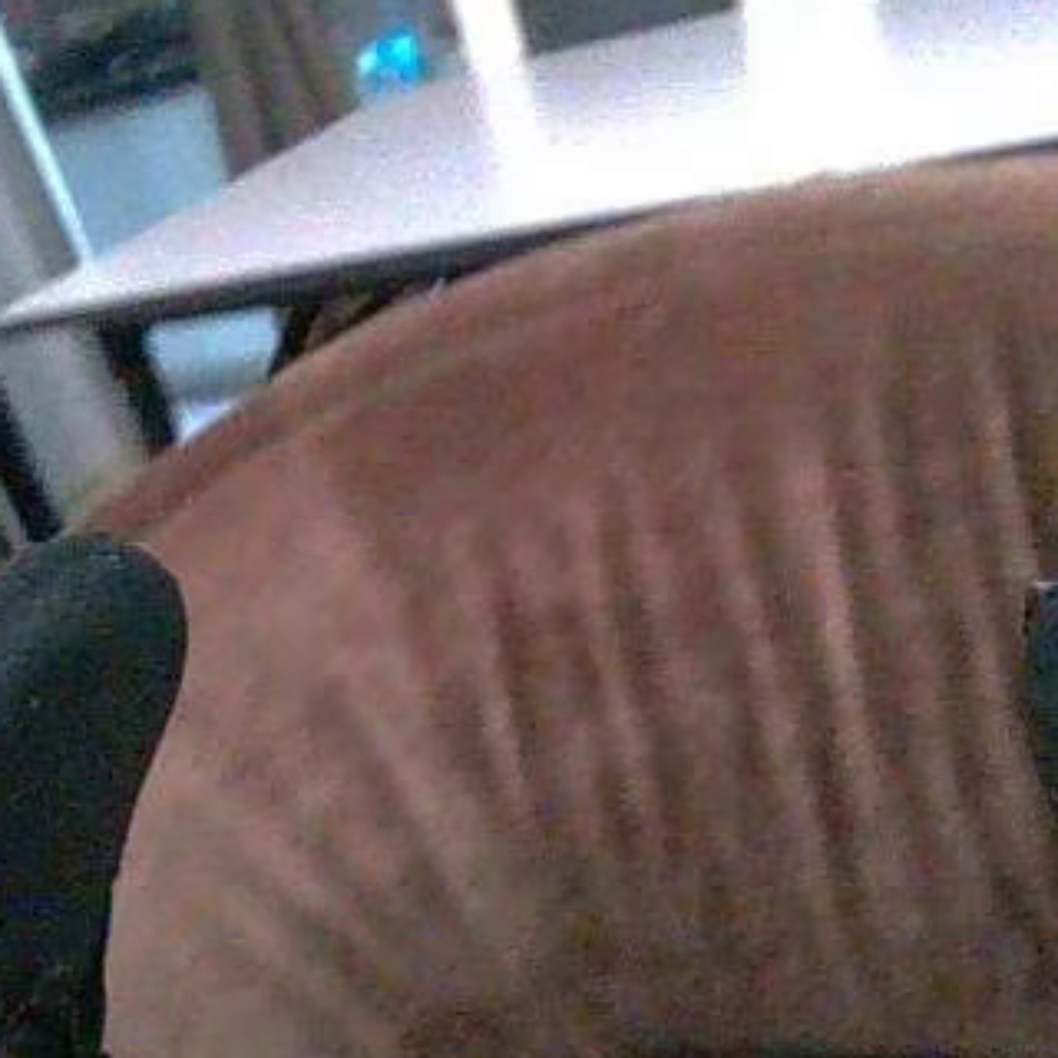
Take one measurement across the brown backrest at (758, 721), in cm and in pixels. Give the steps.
Real span ≈ 39.7 cm
Edges: (634, 230), (843, 1057)
Span in the image = sqrt((843 - 634)^2 + (1057 - 230)^2) = 853 px
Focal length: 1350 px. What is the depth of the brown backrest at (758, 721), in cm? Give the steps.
Depth = focal length * real span / span in the image = 1350 * 39.7 / 853 = 62.8 cm
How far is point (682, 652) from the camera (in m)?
0.587
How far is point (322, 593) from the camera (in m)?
0.604
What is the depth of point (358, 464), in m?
0.622
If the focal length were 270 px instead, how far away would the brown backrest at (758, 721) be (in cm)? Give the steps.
Depth = focal length * real span / span in the image = 270 * 39.7 / 853 = 12.6 cm
